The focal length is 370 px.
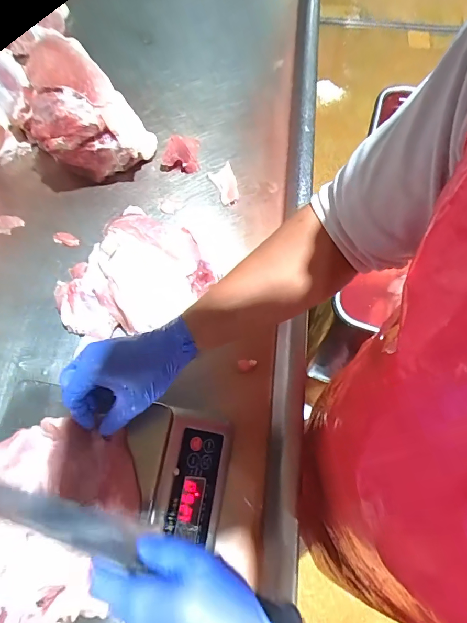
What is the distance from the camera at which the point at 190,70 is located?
733 millimetres

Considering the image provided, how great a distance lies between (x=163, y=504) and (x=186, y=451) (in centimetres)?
6.1

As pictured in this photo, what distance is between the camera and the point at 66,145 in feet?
1.833

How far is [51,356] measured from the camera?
55.8 cm

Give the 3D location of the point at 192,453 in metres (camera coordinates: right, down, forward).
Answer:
(-0.049, 0.171, 0.449)

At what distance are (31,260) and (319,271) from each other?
19.25 inches

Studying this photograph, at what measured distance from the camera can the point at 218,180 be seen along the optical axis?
2.165ft

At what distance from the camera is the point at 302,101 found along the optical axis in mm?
705

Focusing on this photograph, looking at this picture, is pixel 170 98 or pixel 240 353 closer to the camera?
pixel 240 353

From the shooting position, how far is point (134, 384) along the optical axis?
14.30 inches

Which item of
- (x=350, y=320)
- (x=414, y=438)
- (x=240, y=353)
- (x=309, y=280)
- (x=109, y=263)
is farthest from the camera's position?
(x=350, y=320)

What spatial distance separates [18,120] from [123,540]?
65.7 centimetres

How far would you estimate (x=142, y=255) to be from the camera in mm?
543

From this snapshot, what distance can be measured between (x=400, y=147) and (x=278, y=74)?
598 mm

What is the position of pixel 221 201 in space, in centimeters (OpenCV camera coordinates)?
(-2.0, -19.0, 64.9)

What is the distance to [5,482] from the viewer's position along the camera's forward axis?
345 millimetres

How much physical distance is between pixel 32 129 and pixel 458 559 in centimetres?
69.5

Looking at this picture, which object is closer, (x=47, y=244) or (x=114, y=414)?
(x=114, y=414)

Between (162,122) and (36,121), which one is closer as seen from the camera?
(36,121)

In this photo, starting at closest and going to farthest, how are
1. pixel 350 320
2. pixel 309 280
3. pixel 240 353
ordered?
pixel 309 280, pixel 240 353, pixel 350 320

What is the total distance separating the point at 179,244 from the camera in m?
0.570

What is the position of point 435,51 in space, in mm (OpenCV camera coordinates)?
(1044, -1344, 1936)

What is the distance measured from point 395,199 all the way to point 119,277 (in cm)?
39.6
